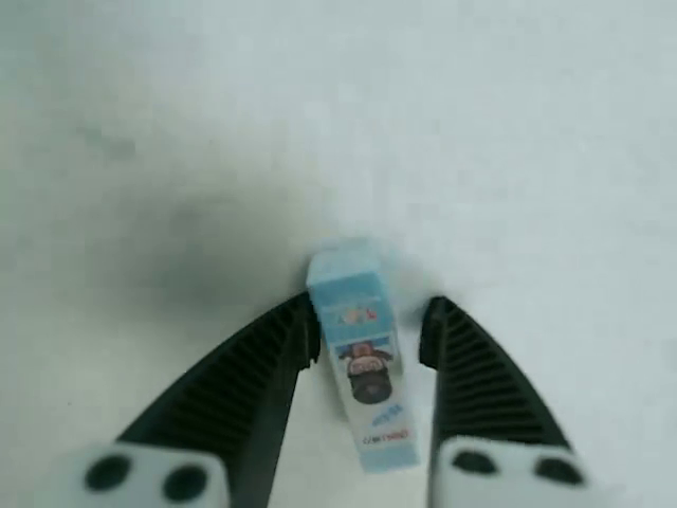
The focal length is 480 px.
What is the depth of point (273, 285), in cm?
11.7
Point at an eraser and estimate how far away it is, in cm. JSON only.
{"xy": [346, 285], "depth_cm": 10.0}
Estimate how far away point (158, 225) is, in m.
0.112
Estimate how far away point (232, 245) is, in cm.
11.3
